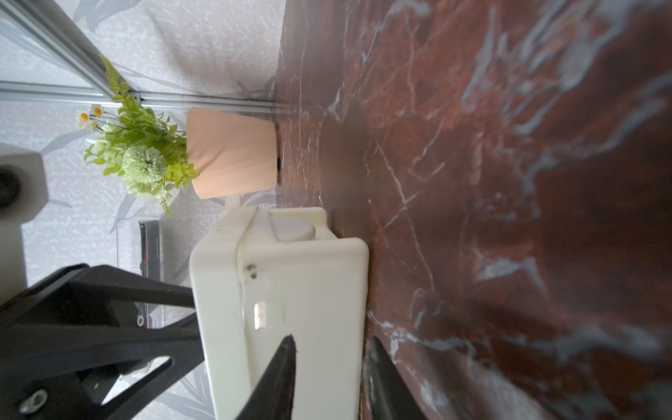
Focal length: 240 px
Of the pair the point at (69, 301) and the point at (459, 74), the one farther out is the point at (69, 301).
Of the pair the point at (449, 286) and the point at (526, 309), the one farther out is the point at (449, 286).
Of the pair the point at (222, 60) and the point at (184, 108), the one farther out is the point at (184, 108).
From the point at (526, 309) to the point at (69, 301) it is 8 in.
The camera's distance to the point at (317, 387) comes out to 5 in.
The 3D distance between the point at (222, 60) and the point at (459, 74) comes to 24 in.
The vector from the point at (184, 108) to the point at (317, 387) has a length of 30 in.
